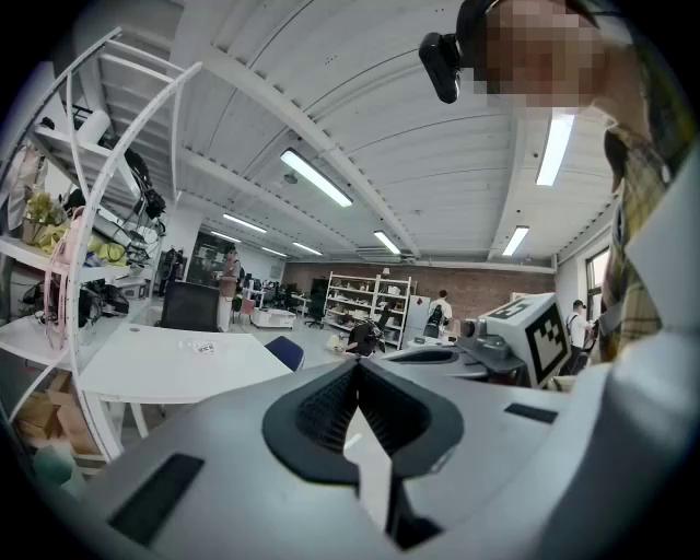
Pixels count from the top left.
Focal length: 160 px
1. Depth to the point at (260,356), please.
Estimated at 760 mm.
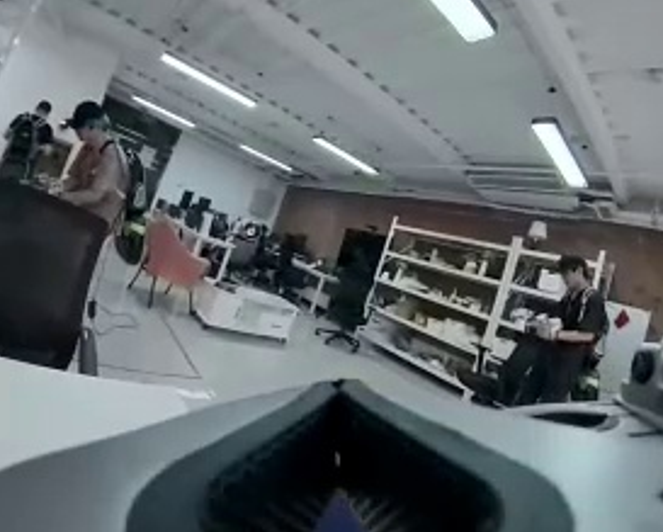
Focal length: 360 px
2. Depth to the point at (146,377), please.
Estimated at 2142 mm.
